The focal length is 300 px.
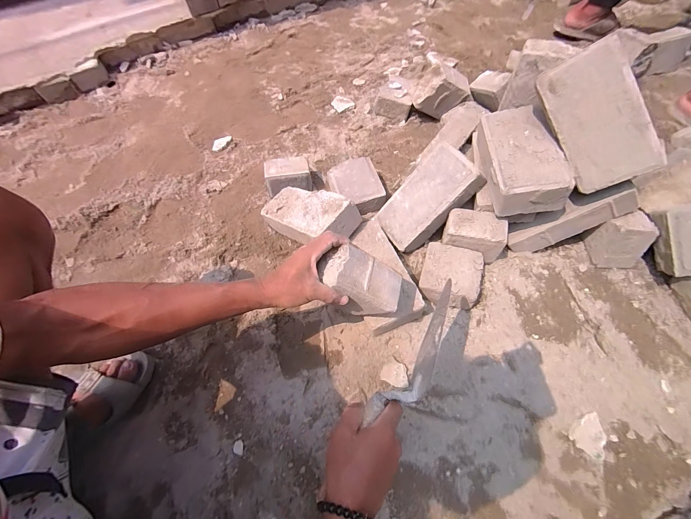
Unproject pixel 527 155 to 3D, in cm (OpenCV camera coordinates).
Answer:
(30.8, -17.6, 49.9)

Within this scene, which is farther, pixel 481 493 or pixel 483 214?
pixel 483 214

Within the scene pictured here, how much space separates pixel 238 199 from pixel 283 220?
0.677ft

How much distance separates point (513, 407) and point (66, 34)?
1634 mm

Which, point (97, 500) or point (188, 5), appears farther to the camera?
point (188, 5)

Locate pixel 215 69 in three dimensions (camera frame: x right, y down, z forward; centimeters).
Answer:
(-45.6, -66.3, 103.2)

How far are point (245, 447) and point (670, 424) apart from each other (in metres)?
0.632

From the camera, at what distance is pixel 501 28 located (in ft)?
3.423

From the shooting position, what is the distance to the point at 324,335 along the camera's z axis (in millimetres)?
562

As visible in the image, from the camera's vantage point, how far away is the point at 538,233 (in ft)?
1.853

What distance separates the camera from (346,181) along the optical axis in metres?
0.666

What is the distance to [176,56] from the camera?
1.063m

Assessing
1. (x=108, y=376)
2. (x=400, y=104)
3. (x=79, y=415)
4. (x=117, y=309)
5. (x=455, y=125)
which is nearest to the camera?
(x=117, y=309)

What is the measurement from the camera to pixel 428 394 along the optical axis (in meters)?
0.494

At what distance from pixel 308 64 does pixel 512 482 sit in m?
1.207

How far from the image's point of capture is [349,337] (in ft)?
1.806

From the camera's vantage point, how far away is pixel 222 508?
42.0 cm

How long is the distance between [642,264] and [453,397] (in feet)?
1.469

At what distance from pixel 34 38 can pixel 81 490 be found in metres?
1.386

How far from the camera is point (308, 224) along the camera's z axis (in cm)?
55.4

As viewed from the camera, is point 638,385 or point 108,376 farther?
point 108,376

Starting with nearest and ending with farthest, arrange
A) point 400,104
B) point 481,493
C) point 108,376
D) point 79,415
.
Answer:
1. point 481,493
2. point 79,415
3. point 108,376
4. point 400,104

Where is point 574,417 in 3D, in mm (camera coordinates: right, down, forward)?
(339, 233, 438)
